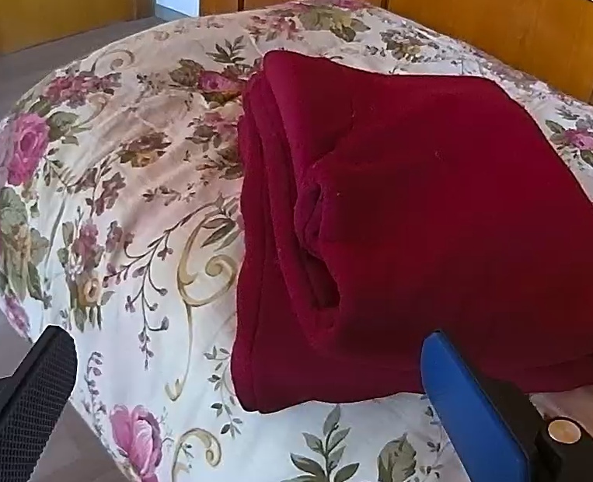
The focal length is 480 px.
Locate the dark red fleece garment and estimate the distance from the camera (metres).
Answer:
(429,231), 0.198 metres

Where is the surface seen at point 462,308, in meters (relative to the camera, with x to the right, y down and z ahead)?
(0.065, 0.027, 0.178)

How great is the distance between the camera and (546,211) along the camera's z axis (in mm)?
221

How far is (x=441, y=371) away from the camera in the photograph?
0.102m

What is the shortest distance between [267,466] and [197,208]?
0.156 m

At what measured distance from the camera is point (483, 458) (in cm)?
8.0

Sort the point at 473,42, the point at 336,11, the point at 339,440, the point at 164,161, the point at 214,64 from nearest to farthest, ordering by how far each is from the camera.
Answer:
the point at 339,440 < the point at 164,161 < the point at 214,64 < the point at 336,11 < the point at 473,42

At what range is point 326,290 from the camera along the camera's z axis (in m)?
0.187

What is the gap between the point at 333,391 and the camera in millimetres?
202

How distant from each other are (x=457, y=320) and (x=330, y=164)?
0.089 m

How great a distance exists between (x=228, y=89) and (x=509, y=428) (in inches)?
14.93

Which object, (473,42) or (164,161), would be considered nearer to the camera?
(164,161)

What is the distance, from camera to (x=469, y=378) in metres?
0.090

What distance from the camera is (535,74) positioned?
60.3 centimetres

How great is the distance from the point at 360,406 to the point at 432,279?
0.075m

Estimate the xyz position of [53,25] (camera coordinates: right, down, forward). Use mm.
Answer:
(-1017, -908, 1677)

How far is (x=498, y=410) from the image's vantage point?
0.080 meters

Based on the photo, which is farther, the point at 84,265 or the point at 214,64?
the point at 214,64
